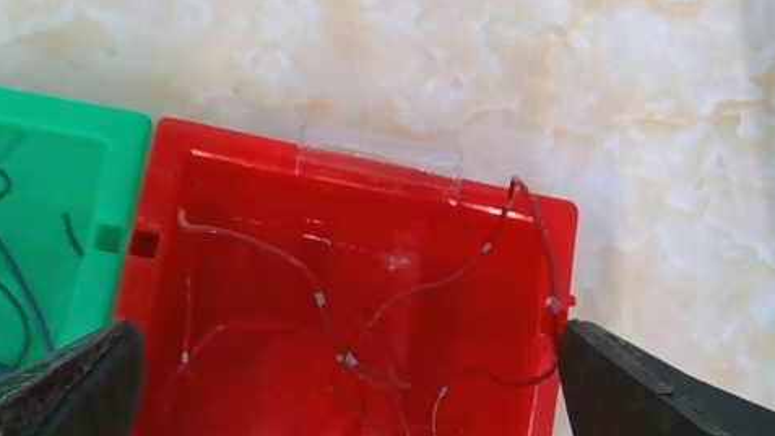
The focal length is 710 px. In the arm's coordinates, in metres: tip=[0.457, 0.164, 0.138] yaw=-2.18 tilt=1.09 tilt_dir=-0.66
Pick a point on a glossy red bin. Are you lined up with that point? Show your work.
Glossy red bin: pixel (379, 225)
Going straight down, the gripper lands at: (324, 355)
Offset right in the image: about 0.015 m
Offset up in the image: about 0.038 m
Image right, in the arm's axes = (cos(yaw), sin(yaw)) = (cos(-2.18), sin(-2.18)) = (-0.572, -0.820)
Image up, in the arm's axes = (-sin(yaw), cos(yaw)) = (0.820, -0.572)
Move = offset right * image right + offset up * image up = 0.015 * (-0.572, -0.820) + 0.038 * (0.820, -0.572) = (0.023, -0.034) m
New position = tip + move = (0.457, 0.164) + (0.023, -0.034) = (0.480, 0.130) m
Length of the move = sqrt(0.023^2 + (-0.034)^2) = 0.041 m
Lined up (within 0.02 m)? 0.041 >= 0.02, so no
